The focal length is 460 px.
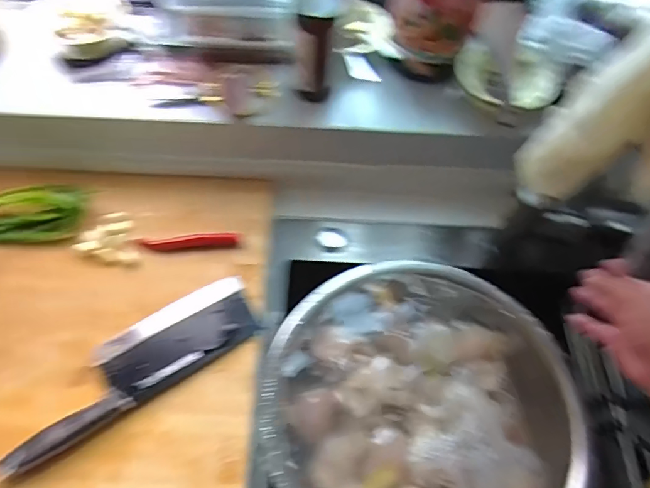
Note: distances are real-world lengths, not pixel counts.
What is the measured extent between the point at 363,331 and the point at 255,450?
0.194m

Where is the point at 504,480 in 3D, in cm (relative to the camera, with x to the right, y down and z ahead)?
(19.7, 26.0, 50.6)

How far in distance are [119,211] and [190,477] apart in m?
0.341

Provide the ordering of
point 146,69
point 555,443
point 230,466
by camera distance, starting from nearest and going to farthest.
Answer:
1. point 230,466
2. point 555,443
3. point 146,69

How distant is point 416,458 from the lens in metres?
0.517

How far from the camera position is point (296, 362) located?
55.0 cm

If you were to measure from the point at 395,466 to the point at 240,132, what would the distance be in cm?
47.6

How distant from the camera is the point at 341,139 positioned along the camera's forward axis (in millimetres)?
661

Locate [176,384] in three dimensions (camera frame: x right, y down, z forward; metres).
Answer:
(-0.164, 0.155, 0.502)

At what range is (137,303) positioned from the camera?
0.559 meters

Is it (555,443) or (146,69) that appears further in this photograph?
(146,69)

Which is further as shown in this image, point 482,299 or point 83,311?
point 482,299

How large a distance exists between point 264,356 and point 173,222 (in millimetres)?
221

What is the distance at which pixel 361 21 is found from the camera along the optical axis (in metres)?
0.630

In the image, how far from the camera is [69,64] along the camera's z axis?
1.969ft

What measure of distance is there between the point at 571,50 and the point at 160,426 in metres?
0.617

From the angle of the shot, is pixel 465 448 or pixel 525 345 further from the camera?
pixel 525 345

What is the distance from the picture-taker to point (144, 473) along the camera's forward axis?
0.461 m

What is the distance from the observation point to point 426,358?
0.578 m

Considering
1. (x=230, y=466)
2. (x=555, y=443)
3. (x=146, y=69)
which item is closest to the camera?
(x=230, y=466)

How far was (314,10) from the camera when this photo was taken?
529 mm

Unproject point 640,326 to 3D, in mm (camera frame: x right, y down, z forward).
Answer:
(284, 74, 420)

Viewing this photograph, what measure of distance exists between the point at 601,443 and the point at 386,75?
1.758ft
